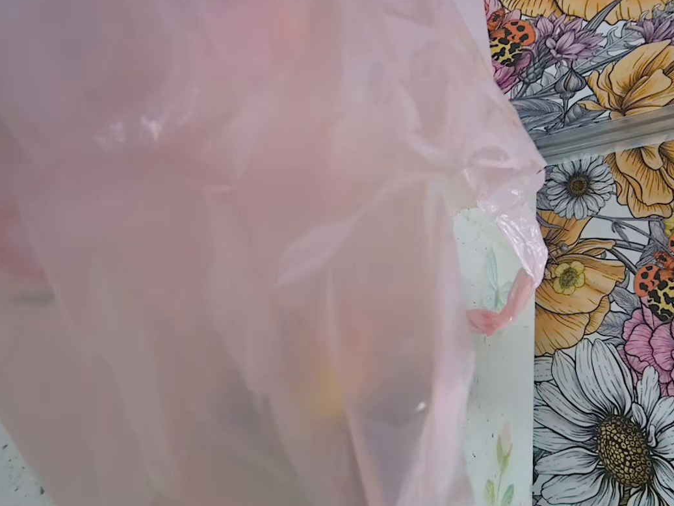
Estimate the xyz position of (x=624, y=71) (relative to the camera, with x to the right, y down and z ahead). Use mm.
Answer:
(439, -256, 632)

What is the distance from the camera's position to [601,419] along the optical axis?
2.211ft

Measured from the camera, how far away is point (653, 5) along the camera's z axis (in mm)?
522

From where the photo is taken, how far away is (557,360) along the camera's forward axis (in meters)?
0.745

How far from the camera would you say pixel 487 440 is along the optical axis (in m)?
0.547

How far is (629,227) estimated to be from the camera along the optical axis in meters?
0.715

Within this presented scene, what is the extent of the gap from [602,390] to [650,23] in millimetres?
522

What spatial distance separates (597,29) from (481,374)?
46.1 centimetres

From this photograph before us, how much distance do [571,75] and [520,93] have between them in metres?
0.084

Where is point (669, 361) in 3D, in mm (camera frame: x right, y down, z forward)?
(535, 163, 626)

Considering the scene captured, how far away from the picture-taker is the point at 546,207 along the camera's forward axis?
829mm

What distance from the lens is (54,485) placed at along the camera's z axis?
0.688ft

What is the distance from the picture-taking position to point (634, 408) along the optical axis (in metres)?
0.644

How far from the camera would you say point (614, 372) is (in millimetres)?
677

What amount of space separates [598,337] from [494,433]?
29.8cm

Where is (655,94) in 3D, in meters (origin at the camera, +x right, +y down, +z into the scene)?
(0.520, -0.241, 0.669)
